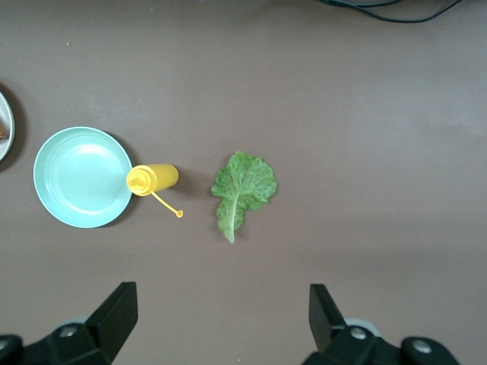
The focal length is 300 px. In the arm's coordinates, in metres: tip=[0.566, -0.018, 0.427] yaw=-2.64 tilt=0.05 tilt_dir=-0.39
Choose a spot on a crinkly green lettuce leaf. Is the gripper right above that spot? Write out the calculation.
Crinkly green lettuce leaf: pixel (241, 188)
Going straight down, the gripper lands at: (245, 198)
Error right in the picture ≈ -0.007 m
Error up in the picture ≈ 0.021 m
Picture right, in the arm's axes = (cos(yaw), sin(yaw)) = (cos(-2.64), sin(-2.64)) = (-0.877, -0.481)
Picture up, in the arm's axes = (-sin(yaw), cos(yaw)) = (0.481, -0.877)
Move = error right × picture right + error up × picture up = -0.007 × (-0.877, -0.481) + 0.021 × (0.481, -0.877) = (0.016, -0.015) m
New position = tip + move = (0.566, -0.018) + (0.016, -0.015) = (0.582, -0.033) m
Distance to move = √(0.016² + (-0.015)²) = 0.022 m
Lined up (within 0.02 m)? 0.022 ≥ 0.02, so no
